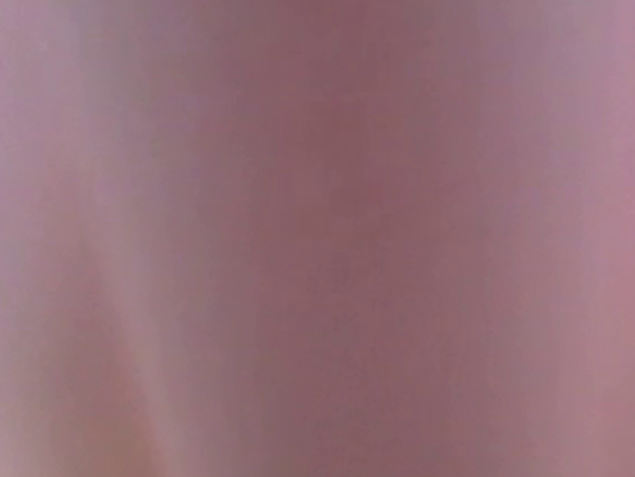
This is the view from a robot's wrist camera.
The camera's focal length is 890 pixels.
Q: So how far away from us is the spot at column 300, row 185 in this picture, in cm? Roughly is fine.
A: 7 centimeters
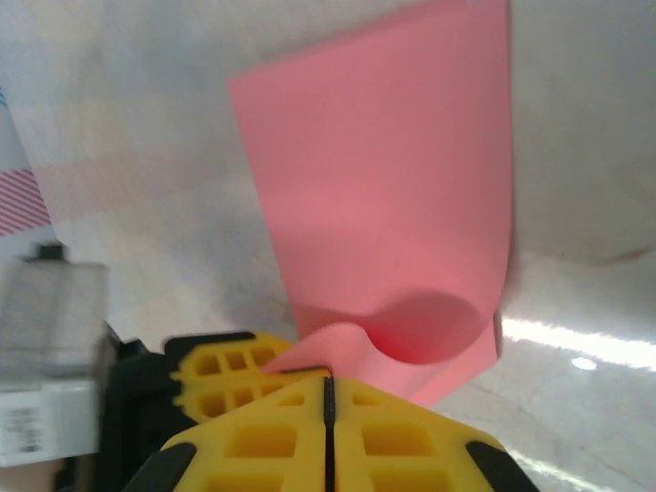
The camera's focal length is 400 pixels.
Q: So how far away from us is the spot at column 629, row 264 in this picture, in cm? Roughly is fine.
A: 9 centimeters
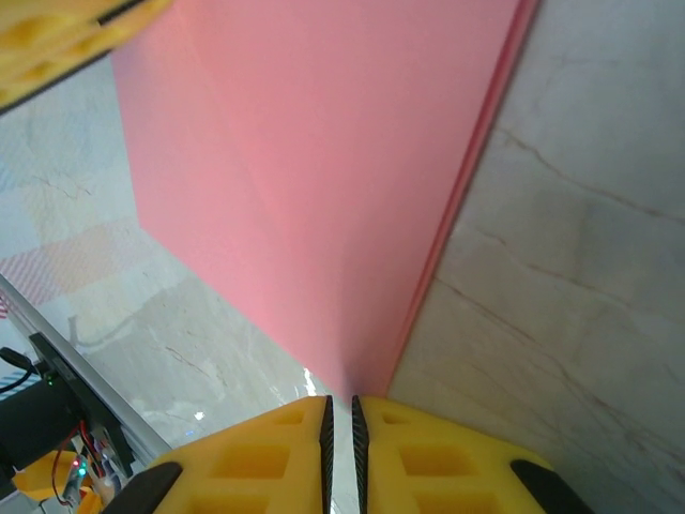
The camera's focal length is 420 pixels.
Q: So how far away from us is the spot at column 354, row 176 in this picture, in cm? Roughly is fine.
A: 7 centimeters
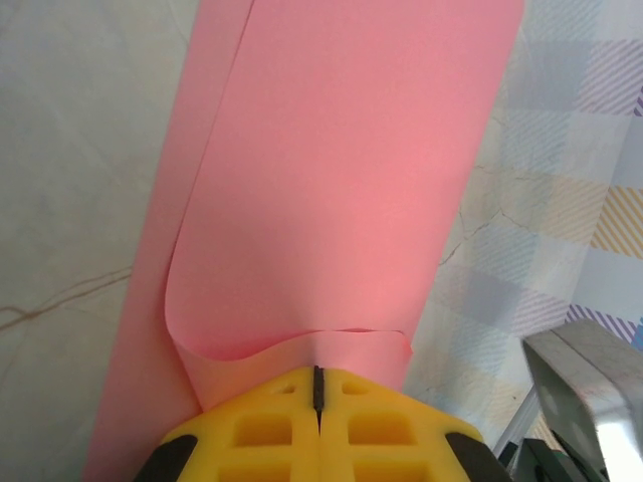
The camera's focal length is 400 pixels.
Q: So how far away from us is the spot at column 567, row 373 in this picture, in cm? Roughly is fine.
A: 11 centimeters
